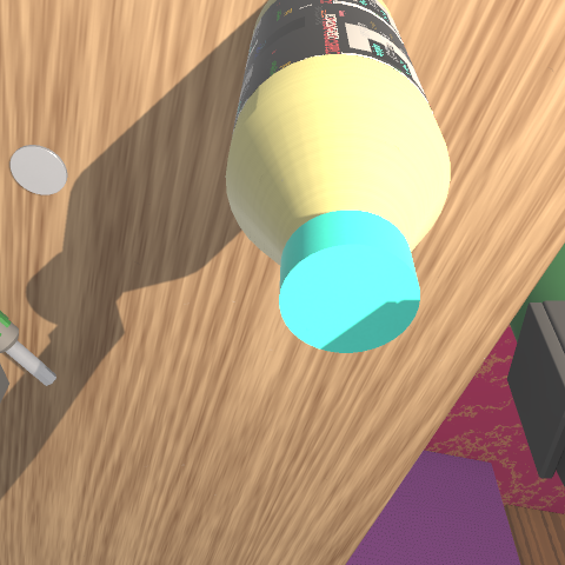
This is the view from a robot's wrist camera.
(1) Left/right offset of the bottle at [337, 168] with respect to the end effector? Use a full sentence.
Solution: The arm's lateral step to align the jaws with the bottle at [337, 168] is 16 mm right.
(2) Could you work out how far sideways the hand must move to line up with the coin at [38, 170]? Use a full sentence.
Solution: Measured left/right from the fingertips, the coin at [38, 170] sits 118 mm left.
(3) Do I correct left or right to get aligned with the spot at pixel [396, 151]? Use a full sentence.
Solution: Aligning the TCP with the spot at pixel [396, 151] requires a shift to the right.
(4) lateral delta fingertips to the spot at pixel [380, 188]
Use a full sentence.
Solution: Seen from the wrist camera, the spot at pixel [380, 188] is offset from the fingertips by 26 mm right.
